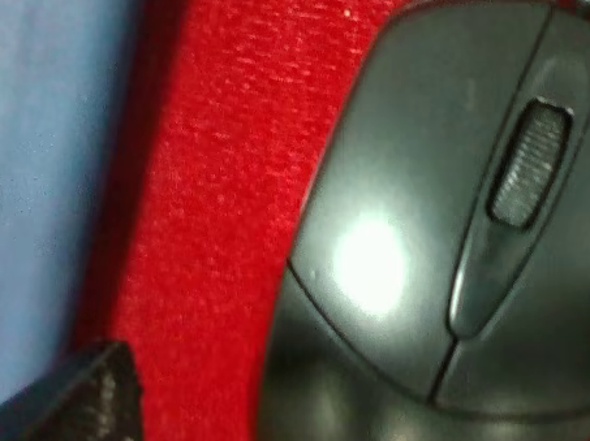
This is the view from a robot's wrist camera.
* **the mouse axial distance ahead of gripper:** 0.3 inches
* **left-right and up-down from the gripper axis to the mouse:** Right 0.5 inches, then up 1.2 inches
